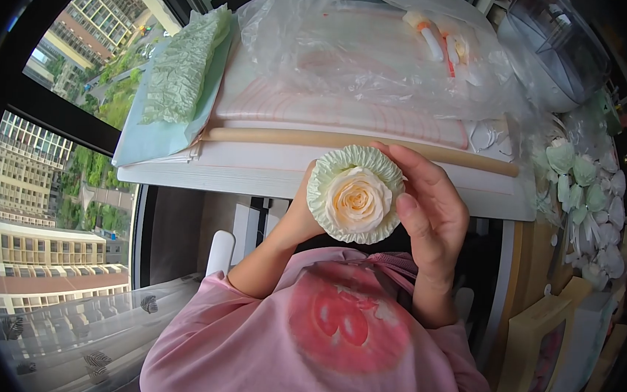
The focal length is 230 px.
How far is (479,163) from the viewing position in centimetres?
25.5

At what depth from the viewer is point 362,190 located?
0.15 m

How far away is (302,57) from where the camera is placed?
1.061 feet

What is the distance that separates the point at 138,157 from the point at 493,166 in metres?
0.59

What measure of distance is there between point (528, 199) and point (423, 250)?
25.9 cm

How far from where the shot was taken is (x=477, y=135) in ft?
0.92

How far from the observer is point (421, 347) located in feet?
0.64

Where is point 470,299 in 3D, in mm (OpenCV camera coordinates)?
(344, 226, 371)

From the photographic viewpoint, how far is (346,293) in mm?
272

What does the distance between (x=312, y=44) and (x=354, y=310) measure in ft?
1.32

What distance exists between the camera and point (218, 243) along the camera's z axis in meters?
0.44

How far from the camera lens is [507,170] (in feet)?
0.81

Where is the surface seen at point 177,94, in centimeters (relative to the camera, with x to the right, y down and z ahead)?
(-22.5, -16.9, 30.0)

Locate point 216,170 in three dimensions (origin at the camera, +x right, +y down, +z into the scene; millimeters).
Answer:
(-138, -36, 301)

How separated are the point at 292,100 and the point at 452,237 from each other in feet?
0.88

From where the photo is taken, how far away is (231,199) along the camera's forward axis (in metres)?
1.13

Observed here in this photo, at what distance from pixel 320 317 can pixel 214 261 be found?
11.64 inches

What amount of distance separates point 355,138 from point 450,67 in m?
0.25
